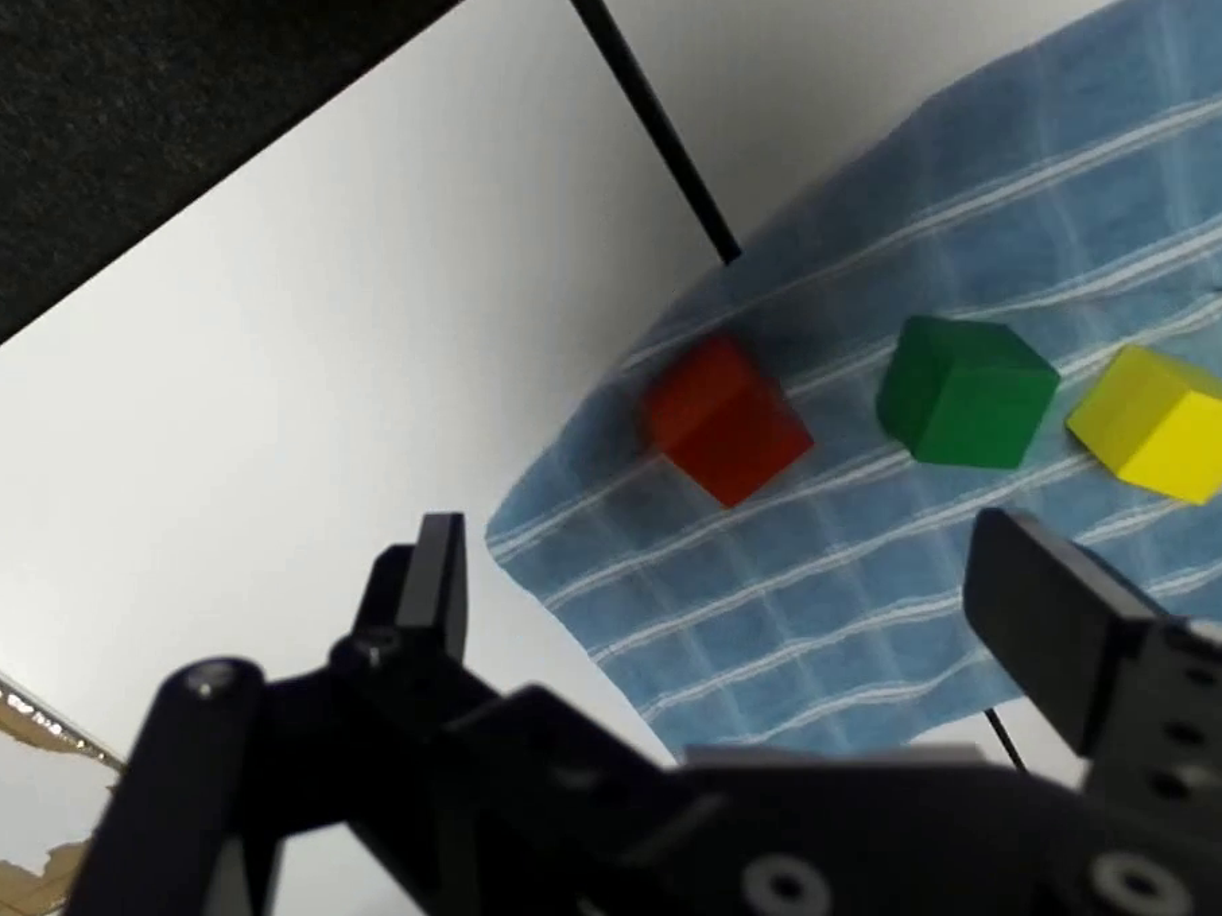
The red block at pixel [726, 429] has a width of 6.7 cm.
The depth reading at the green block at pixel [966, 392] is 39.5 cm.
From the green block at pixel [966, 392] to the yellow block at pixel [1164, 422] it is 9.5 cm.
